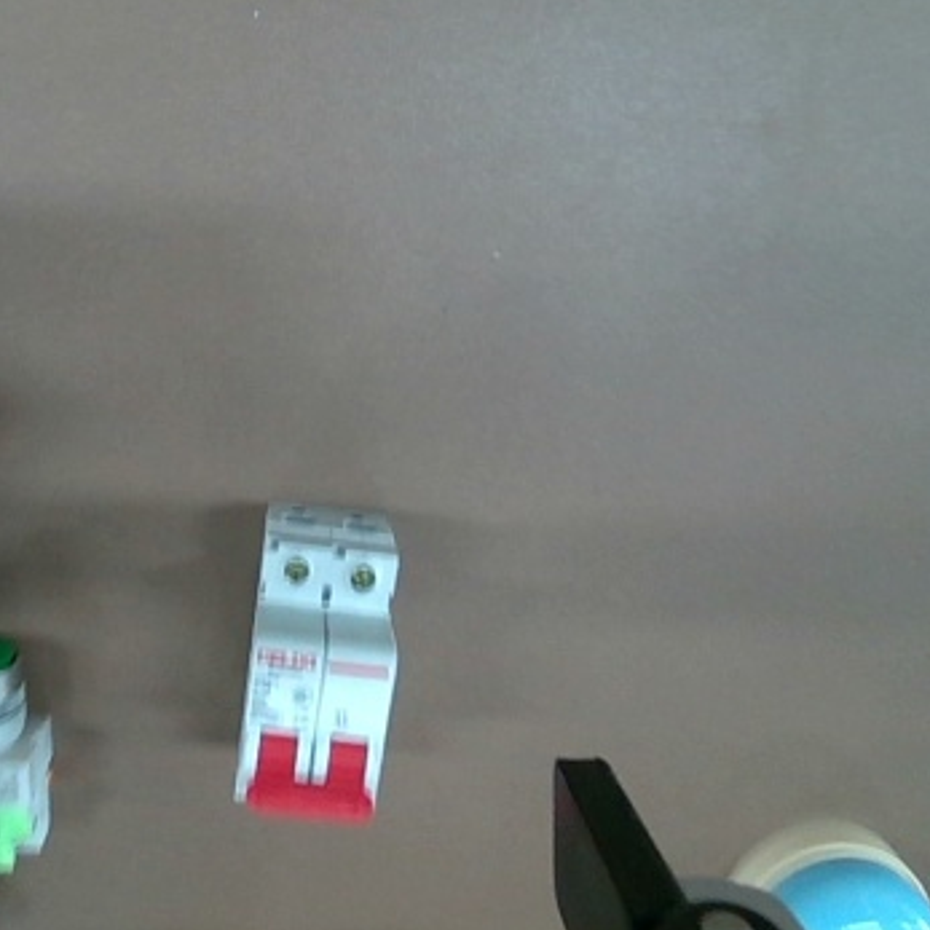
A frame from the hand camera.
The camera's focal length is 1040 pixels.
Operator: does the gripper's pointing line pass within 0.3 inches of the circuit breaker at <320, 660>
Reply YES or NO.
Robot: NO.
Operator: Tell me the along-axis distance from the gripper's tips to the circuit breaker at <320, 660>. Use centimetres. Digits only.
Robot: 9.1
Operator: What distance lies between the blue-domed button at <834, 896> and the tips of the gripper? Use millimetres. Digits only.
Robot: 249
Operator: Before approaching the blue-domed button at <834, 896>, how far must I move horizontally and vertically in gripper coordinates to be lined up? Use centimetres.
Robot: right by 17.3, then down by 11.1
